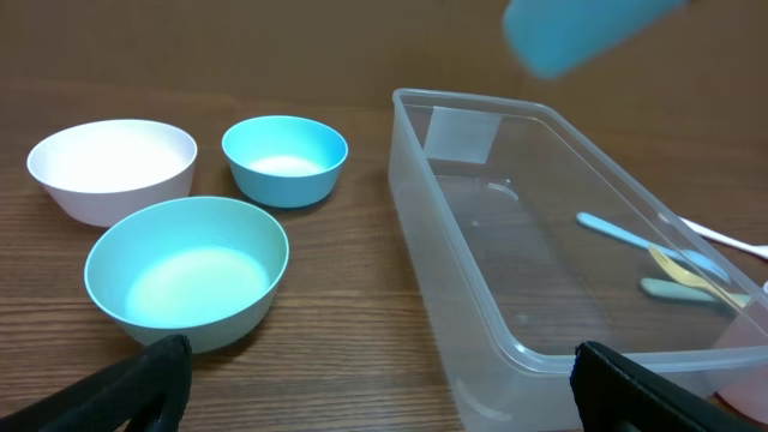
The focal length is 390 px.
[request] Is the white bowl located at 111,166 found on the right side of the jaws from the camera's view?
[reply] no
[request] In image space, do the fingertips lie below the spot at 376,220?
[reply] Yes.
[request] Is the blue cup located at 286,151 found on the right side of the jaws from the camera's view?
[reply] no
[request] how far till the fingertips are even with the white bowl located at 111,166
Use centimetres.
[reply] Estimated 27 centimetres.
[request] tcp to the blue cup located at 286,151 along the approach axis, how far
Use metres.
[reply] About 0.35 metres along the axis.
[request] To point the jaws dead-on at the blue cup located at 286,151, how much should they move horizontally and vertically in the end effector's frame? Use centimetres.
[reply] The gripper should go 11 centimetres to the left and 5 centimetres down.
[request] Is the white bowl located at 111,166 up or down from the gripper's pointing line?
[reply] The gripper should go down.
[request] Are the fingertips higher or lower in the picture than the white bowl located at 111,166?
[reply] In the picture, the fingertips appear lower than the white bowl located at 111,166.
